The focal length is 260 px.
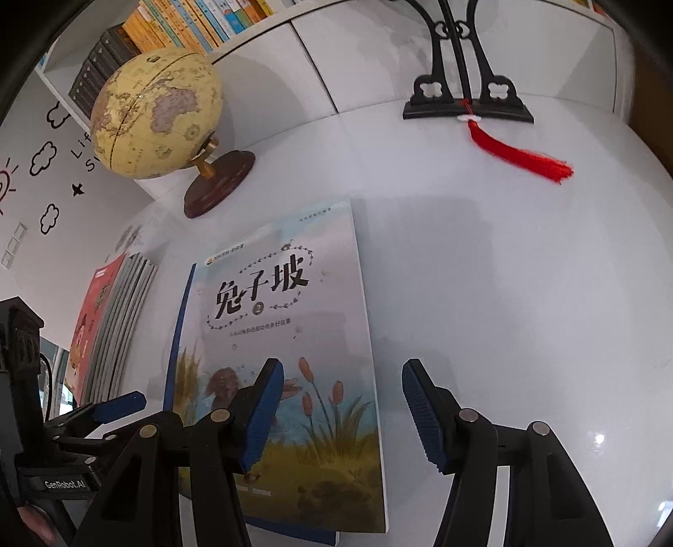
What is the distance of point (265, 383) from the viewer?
9.9 cm

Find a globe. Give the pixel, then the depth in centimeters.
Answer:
[155, 113], 16.1 centimeters

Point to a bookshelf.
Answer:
(176,25)

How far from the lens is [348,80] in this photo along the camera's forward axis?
26.4 centimetres

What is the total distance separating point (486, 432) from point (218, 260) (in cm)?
24.1

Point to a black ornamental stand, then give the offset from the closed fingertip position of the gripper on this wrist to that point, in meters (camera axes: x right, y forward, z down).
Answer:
[467,105], offset (0.140, 0.072, -0.250)

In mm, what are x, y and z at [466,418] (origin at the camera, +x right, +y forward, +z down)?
(41, 70, 39)

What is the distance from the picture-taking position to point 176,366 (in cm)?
19.0

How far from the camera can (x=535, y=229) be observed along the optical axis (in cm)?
13.4

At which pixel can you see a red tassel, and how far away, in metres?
[522, 160], 0.159 metres

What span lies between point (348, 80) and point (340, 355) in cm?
35.5

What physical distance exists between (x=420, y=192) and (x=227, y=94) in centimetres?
34.8

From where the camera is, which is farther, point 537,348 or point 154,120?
point 154,120

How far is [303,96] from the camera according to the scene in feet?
0.958

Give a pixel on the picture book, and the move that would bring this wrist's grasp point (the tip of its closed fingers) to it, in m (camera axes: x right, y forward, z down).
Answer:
[286, 336], offset (-0.035, 0.029, -0.013)

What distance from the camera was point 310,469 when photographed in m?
0.115

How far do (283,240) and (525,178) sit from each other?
0.207 metres

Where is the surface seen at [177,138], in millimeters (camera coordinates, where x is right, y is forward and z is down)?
(-180, 205, -178)

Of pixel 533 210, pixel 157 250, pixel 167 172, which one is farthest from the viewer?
pixel 157 250

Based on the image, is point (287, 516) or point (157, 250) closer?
point (287, 516)

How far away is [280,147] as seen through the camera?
0.319m

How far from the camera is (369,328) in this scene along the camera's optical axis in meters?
0.149
